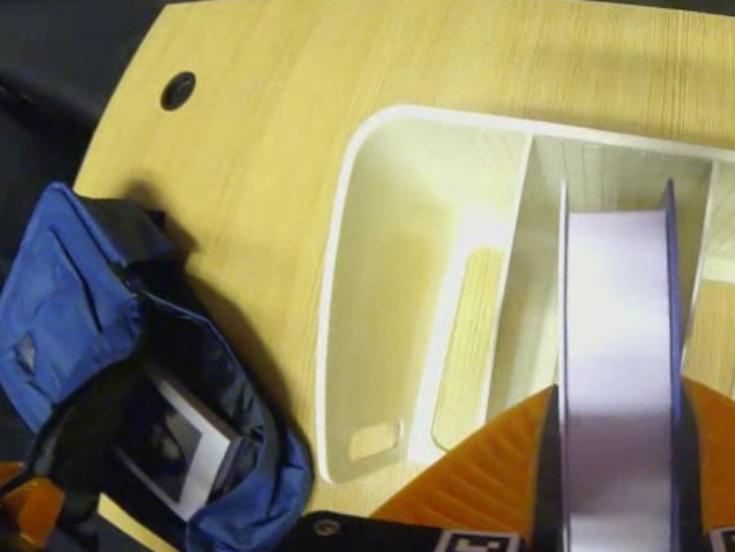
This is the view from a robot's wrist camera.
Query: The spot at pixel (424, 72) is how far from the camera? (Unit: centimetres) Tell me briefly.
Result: The estimated depth of the spot at pixel (424, 72) from the camera is 45 centimetres.
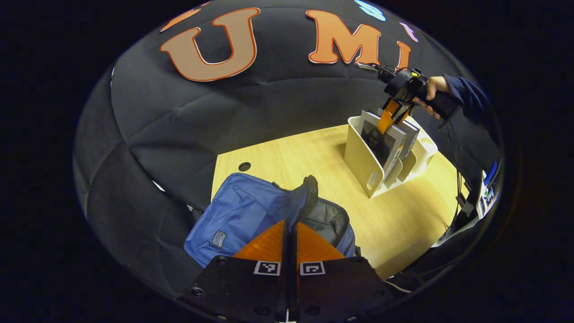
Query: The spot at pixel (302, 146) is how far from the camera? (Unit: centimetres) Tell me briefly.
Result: The estimated depth of the spot at pixel (302, 146) from the camera is 67 centimetres.
